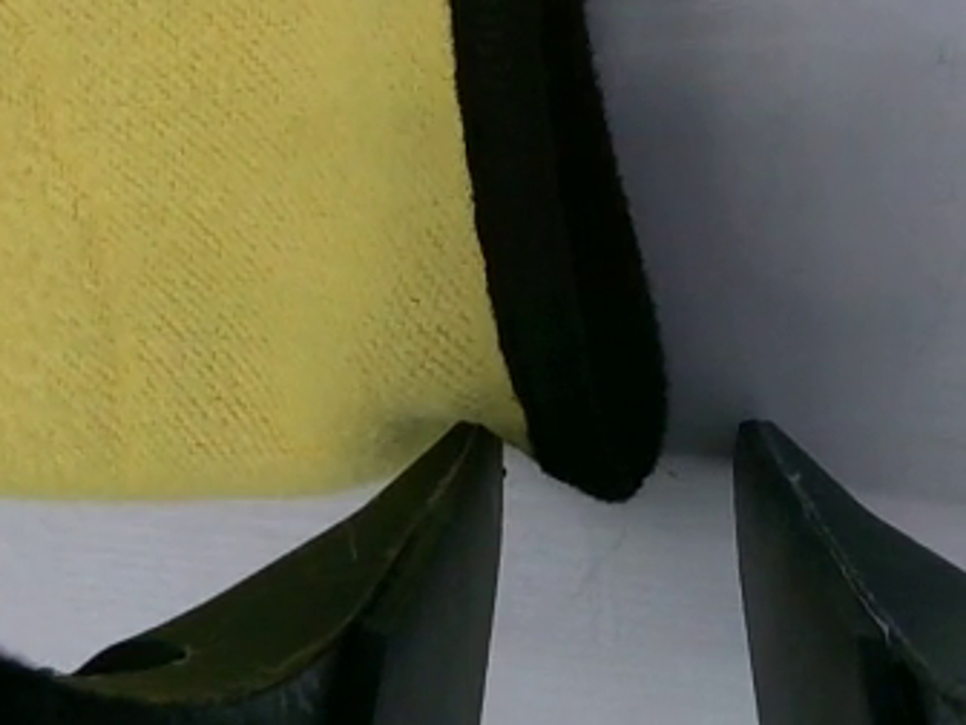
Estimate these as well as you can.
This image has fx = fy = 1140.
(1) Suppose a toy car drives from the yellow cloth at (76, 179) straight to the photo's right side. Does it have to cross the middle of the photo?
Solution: Yes.
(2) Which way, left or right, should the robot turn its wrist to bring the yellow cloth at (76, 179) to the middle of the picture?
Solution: Left.
